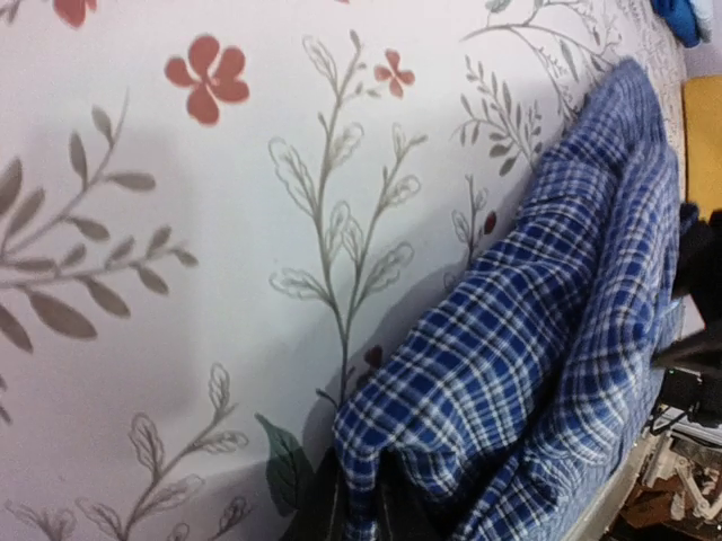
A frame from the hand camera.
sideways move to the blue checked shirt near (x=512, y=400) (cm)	right by 3.9
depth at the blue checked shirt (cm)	8.8
